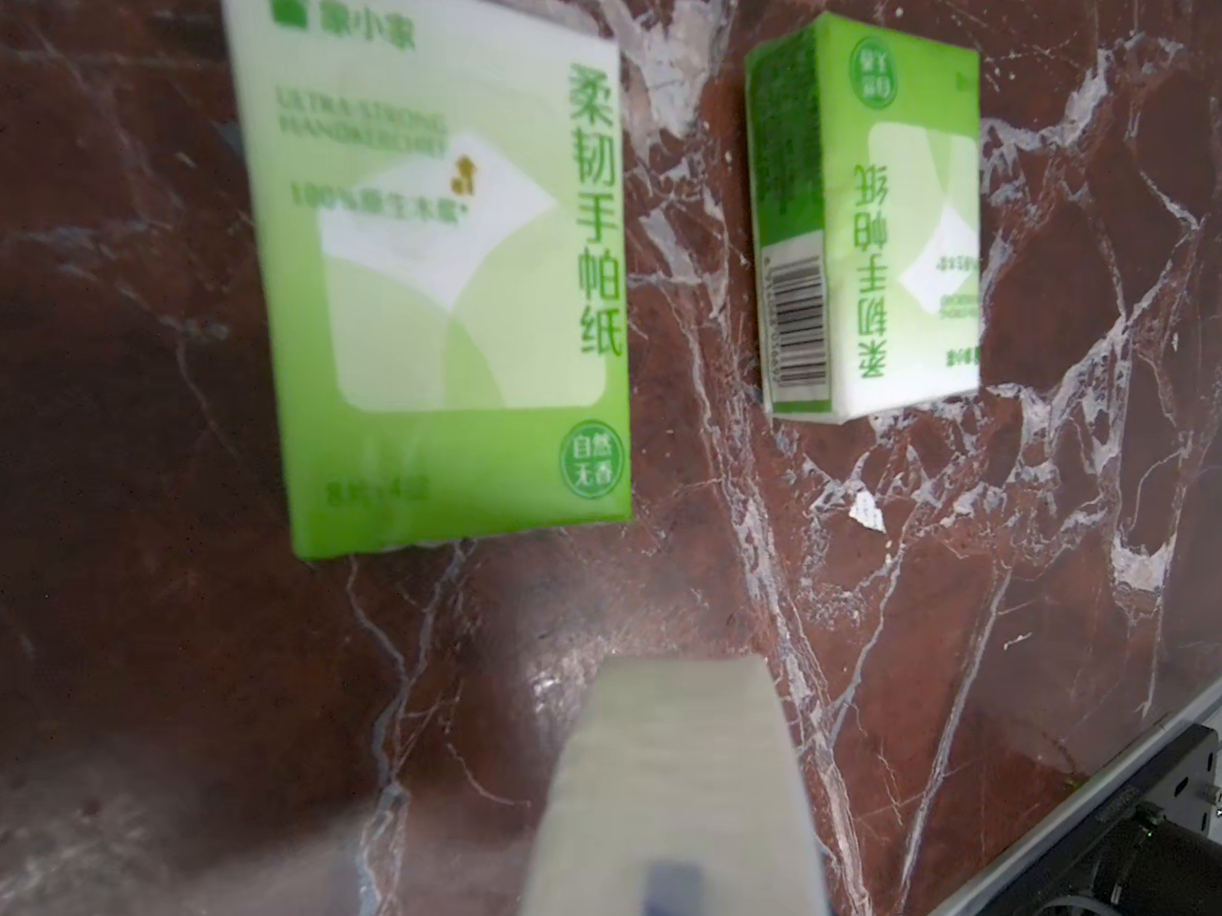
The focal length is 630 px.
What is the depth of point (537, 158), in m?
0.093
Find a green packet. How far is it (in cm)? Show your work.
Pixel: (427, 109)
Endpoints: (262, 268), (621, 223)
Span in pixels = √((621 − 262)² + (268 − 223)²) = 362 px
Actual span ≈ 5.1 cm
Distance = focal length × actual span / span in pixels = 630 × 5.1 / 362 = 8.9 cm
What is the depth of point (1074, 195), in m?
0.220
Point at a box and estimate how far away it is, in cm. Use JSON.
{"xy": [861, 98], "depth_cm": 12.5}
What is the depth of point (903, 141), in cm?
13.1
